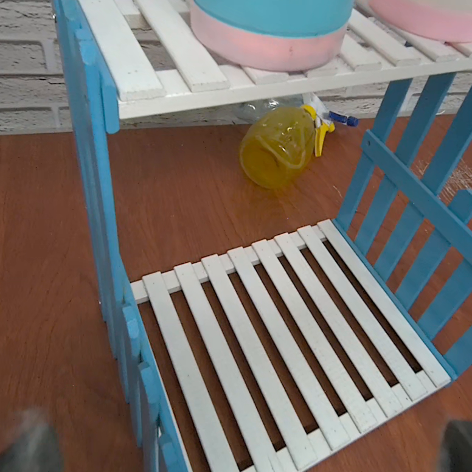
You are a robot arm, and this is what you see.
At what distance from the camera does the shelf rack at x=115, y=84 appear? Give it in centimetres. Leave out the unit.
17.0
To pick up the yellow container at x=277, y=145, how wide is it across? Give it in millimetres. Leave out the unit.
121
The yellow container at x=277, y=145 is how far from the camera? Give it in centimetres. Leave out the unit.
54.0
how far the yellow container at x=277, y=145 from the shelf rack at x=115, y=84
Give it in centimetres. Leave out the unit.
38.1
